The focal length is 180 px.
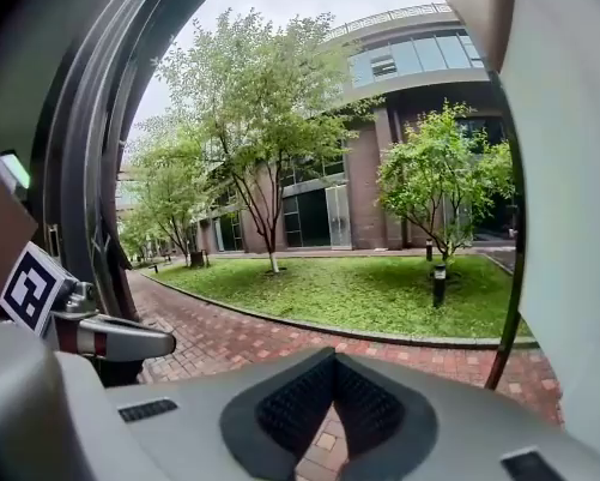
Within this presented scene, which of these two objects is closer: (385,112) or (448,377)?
(448,377)

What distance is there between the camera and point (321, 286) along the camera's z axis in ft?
10.295

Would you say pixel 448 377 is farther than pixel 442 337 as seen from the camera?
No

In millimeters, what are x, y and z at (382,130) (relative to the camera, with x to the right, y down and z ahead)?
(2621, -3789, 5188)

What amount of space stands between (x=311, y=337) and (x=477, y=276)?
9.425ft

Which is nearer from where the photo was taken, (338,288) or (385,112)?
(338,288)

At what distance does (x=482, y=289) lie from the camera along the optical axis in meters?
1.653

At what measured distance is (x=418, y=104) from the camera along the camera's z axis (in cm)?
443.9

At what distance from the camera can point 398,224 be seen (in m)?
5.434

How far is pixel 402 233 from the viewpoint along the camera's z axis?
17.689 ft

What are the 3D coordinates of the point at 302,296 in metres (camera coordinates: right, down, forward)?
(0.024, 0.895, 2.783)

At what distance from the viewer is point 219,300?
3188mm

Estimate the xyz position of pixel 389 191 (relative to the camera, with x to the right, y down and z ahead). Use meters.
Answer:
(1.434, -0.832, 2.659)

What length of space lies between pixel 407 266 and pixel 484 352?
2.719 meters

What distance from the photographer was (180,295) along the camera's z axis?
3.925 metres

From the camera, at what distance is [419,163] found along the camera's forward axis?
2059mm

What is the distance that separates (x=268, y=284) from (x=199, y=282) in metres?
2.448

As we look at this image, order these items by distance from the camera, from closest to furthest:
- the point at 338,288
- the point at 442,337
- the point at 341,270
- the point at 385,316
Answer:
the point at 442,337 → the point at 385,316 → the point at 338,288 → the point at 341,270

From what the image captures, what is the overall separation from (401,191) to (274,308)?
2537 mm

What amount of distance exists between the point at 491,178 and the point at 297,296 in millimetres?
3264

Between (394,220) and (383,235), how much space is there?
0.708 metres

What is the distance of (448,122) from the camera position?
177.5cm

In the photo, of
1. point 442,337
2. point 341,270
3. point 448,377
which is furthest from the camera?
point 341,270
